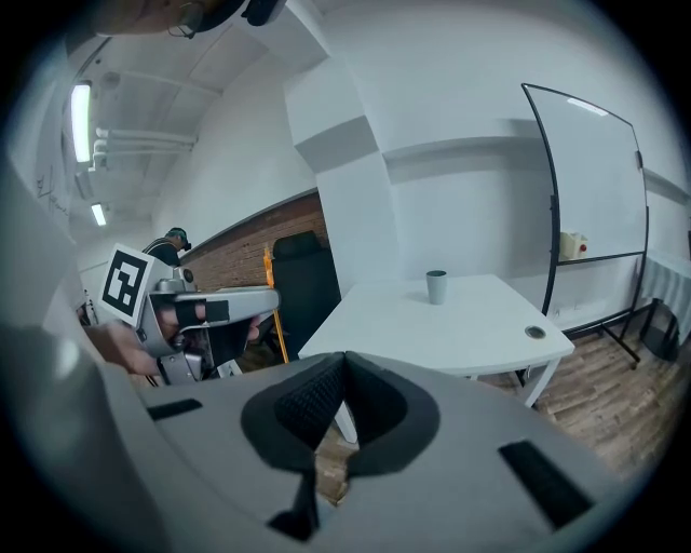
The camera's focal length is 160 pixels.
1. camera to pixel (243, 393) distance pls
Around 5.3 cm
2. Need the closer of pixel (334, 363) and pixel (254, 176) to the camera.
Pixel (334, 363)
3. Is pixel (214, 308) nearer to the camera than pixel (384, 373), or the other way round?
Pixel (384, 373)
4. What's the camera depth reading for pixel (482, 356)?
Around 29.8 cm
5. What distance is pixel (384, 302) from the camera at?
Around 68.6 cm
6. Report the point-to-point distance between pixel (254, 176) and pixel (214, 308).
Around 145.3 cm
